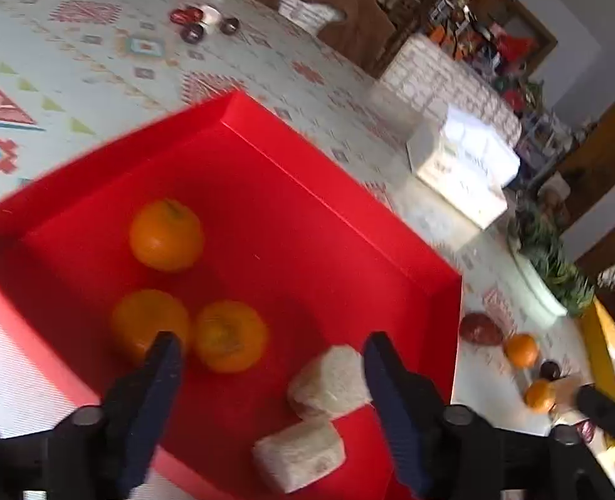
[request] For the surface at 23,199 and the surface at 110,411, whose distance to the camera is larger?
[reply] Between the surface at 23,199 and the surface at 110,411, the greater distance from the camera belongs to the surface at 23,199.
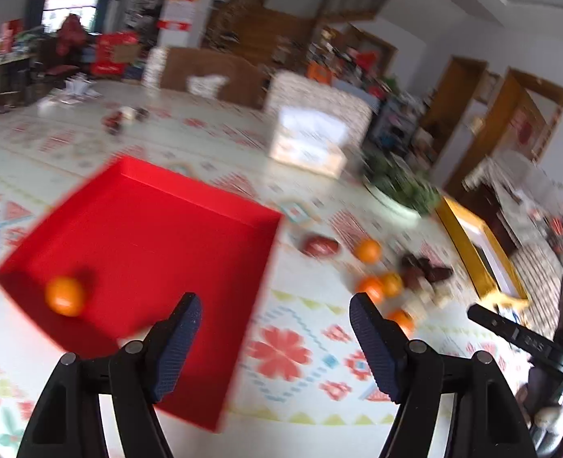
[request] For the surface at 360,312 and the surface at 225,129, whose distance to the camera is larger?
[reply] Between the surface at 360,312 and the surface at 225,129, the greater distance from the camera belongs to the surface at 225,129.
